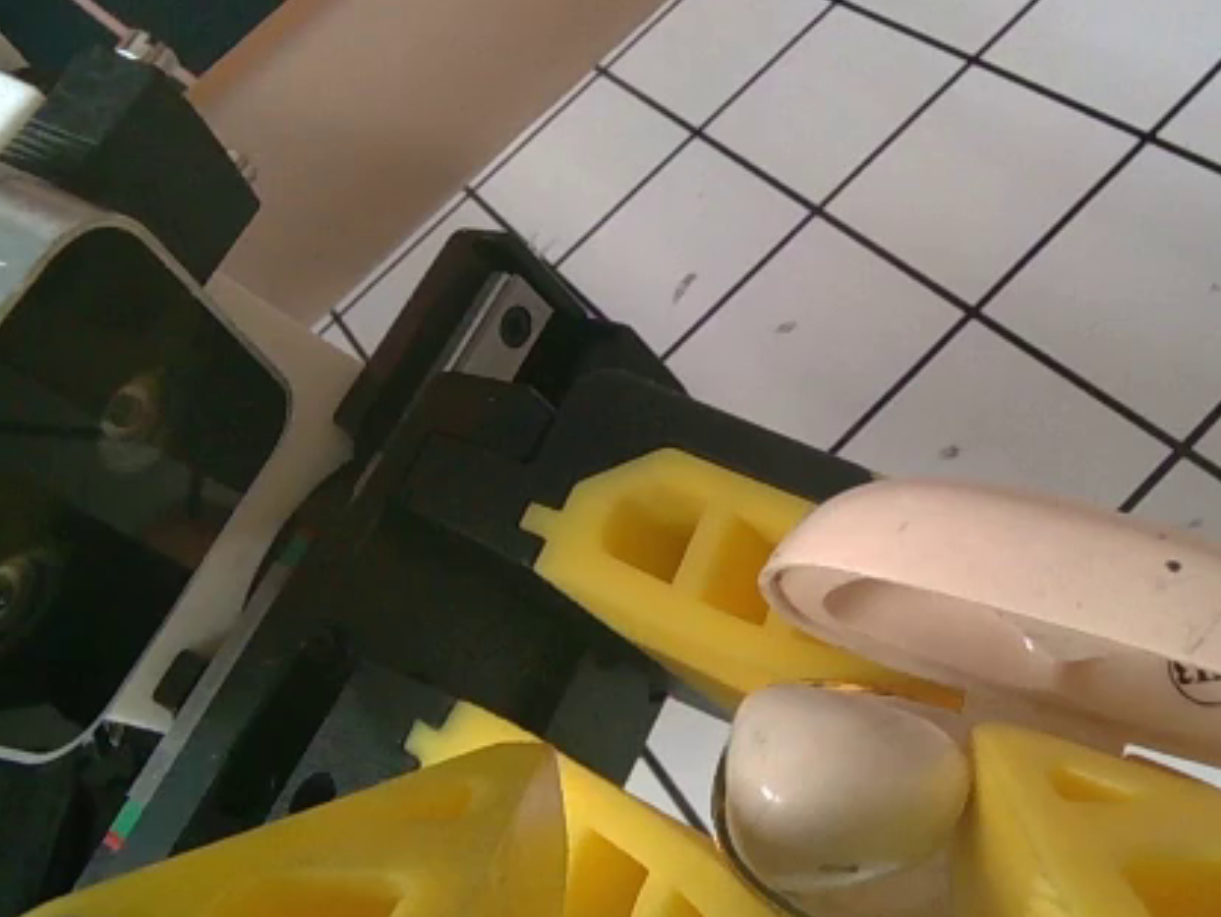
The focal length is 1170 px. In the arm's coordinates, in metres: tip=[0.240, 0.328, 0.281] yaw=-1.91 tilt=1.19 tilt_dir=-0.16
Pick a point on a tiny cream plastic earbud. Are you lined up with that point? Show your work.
Tiny cream plastic earbud: at (844, 788)
Spot straight below the gripper: (756, 795)
Gap right in the picture ~ 0.011 m
Gap up in the picture ~ -0.004 m
Picture right, in the arm's axes = (cos(yaw), sin(yaw)) = (cos(-1.91), sin(-1.91)) = (-0.333, -0.943)
Picture up, in the arm's axes = (-sin(yaw), cos(yaw)) = (0.943, -0.333)
Move = gap right * picture right + gap up * picture up = 0.011 * (-0.333, -0.943) + (-0.004) * (0.943, -0.333) = (-0.007, -0.009) m
New position = tip + move = (0.240, 0.328) + (-0.007, -0.009) = (0.233, 0.319) m
Length of the move = sqrt((-0.007)**2 + (-0.009)**2) = 0.011 m
Lined up (within 0.02 m)? 0.011 < 0.02, so yes
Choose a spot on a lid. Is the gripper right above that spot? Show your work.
Lid: at (1116, 626)
Spot straight below the gripper: (756, 795)
Gap right in the picture ~ 0.031 m
Gap up in the picture ~ 0.009 m
Picture right, in the arm's axes = (cos(yaw), sin(yaw)) = (cos(-1.91), sin(-1.91)) = (-0.333, -0.943)
Picture up, in the arm's axes = (-sin(yaw), cos(yaw)) = (0.943, -0.333)
Move = gap right * picture right + gap up * picture up = 0.031 * (-0.333, -0.943) + 0.009 * (0.943, -0.333) = (-0.002, -0.032) m
New position = tip + move = (0.240, 0.328) + (-0.002, -0.032) = (0.238, 0.296) m
Length of the move = sqrt((-0.002)**2 + (-0.032)**2) = 0.032 m
Lined up (within 0.02 m)? 0.032 >= 0.02, so no
